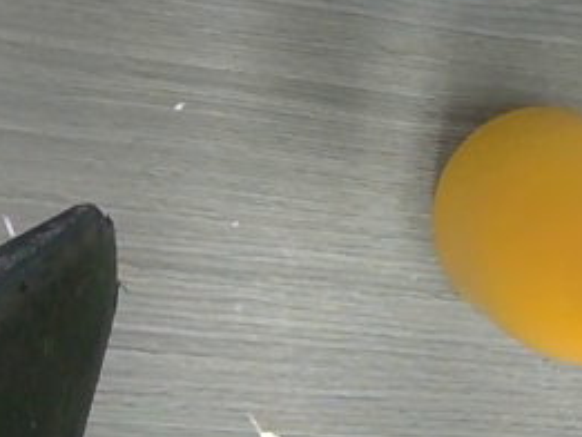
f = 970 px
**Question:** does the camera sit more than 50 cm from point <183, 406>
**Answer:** No

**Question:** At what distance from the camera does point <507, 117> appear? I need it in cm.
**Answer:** About 34.1 cm

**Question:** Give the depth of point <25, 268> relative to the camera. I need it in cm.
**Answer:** About 12.1 cm

